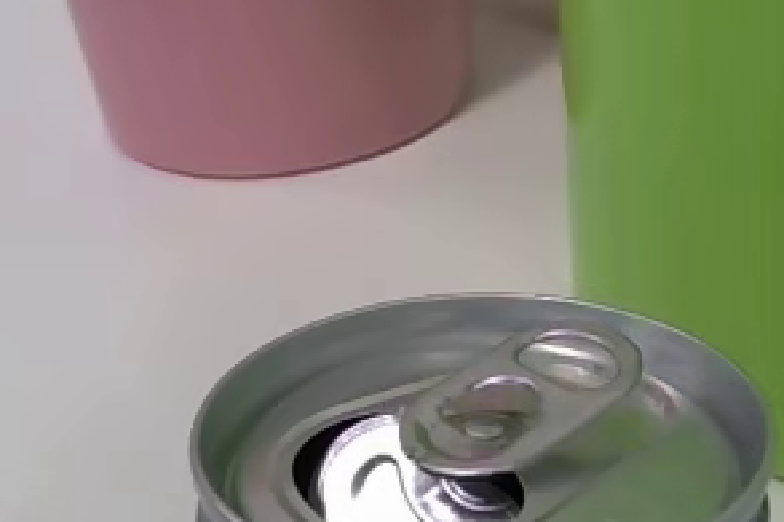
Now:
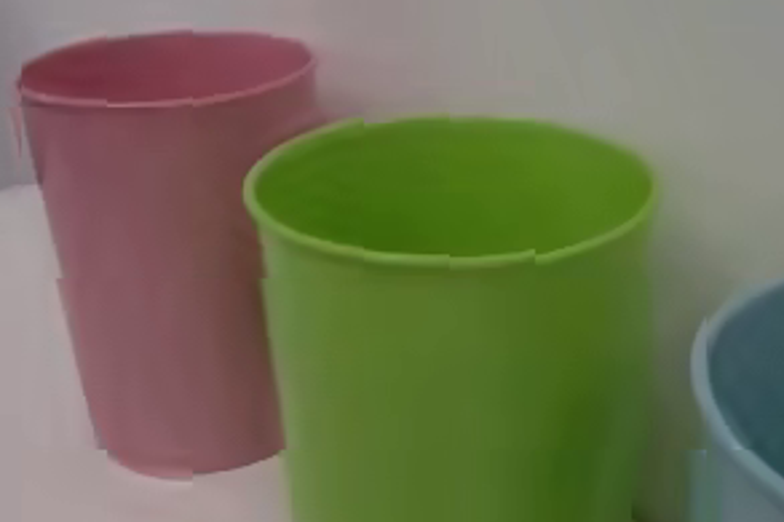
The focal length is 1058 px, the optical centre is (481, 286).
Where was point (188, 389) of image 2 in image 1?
[277, 14]
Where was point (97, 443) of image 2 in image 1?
[126, 148]
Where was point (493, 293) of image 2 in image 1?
out of view
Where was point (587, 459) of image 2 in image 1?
out of view
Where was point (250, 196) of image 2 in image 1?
out of view
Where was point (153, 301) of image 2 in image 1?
out of view
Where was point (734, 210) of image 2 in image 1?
out of view
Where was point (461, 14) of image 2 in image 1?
out of view
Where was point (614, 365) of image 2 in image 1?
out of view
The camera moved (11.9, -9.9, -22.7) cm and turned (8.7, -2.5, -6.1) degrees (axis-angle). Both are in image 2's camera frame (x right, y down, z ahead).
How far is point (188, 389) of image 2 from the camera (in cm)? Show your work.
Match in image 1: (277, 14)
Lens distortion: small
Without the rotation = (277, 14) rotated by (-8.7, 2.5, 6.1) degrees = (350, 164)
Disparity in y = 164 - 389 = -225 px
Pixels from centre = 164 - 286 = -122 px
Depth = (focal length · move down - pixels from centre · move ahead) / disparity = (1058 · (-9.9) - (-122) · (-22.7)) / (-225) = (-10474.2 - 2769.4) / (-225) = -13243.6 / (-225) = 58.9 cm
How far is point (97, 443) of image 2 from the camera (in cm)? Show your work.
Match in image 1: (126, 148)
Lens distortion: small
Without the rotation = (126, 148) rotated by (-8.7, 2.5, 6.1) degrees = (188, 276)
Disparity in y = 276 - 443 = -167 px
Pixels from centre = 276 - 286 = -10 px
Depth = (focal length · move down - pixels from centre · move ahead) / disparity = (1058 · (-9.9) - (-10) · (-22.7)) / (-167) = (-10474.2 - 227) / (-167) = -10701.2 / (-167) = 64.1 cm
